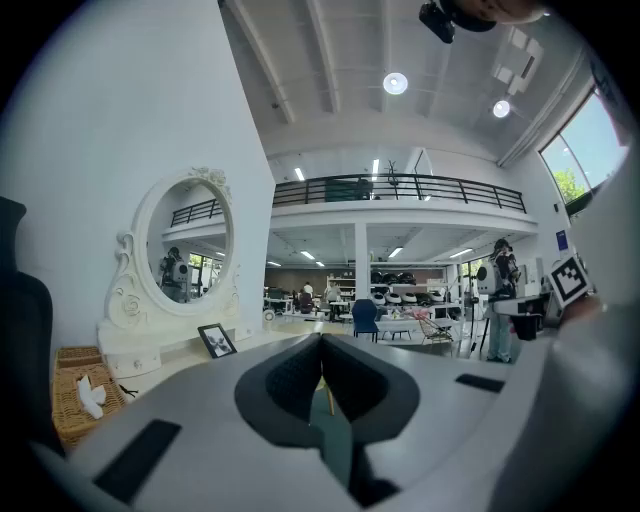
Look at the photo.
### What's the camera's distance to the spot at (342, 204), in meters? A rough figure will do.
~3.12 m

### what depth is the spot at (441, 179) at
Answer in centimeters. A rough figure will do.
~295 cm

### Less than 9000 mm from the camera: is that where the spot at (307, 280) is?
Yes

